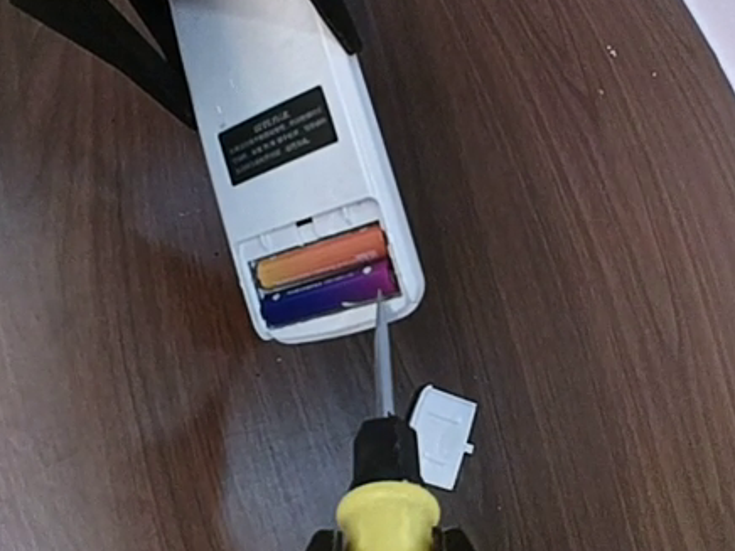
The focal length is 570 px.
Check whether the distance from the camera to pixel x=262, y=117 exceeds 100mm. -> Yes
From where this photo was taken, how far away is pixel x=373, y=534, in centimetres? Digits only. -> 8.7
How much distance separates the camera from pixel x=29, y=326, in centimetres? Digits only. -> 24.6
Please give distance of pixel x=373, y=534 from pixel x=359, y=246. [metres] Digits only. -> 0.088
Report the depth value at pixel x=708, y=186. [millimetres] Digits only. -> 424
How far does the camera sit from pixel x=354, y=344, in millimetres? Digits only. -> 293
